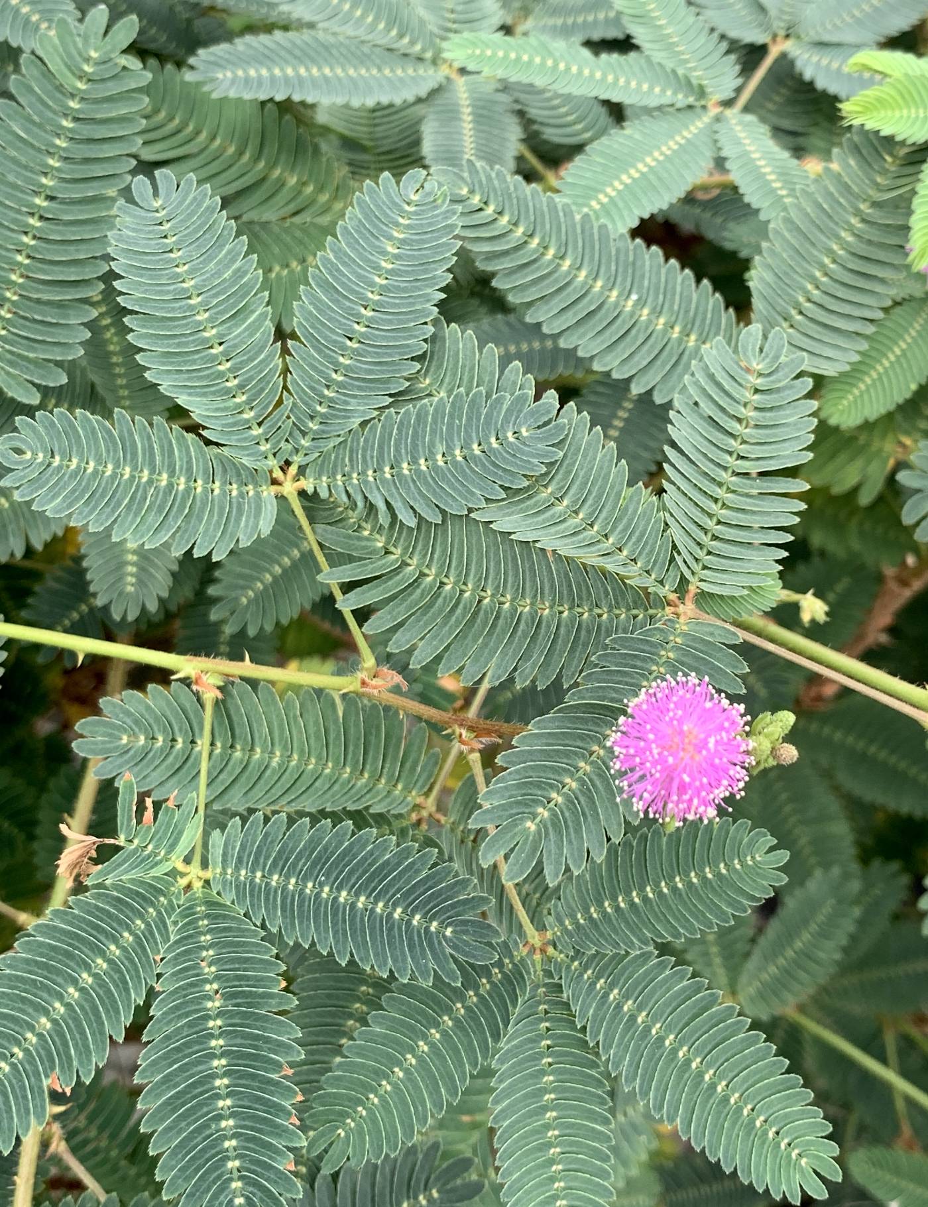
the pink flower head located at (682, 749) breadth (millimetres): 18
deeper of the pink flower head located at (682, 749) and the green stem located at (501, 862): green stem
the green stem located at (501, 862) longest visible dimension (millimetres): 29
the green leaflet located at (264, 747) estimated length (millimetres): 49
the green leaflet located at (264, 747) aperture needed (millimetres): 16
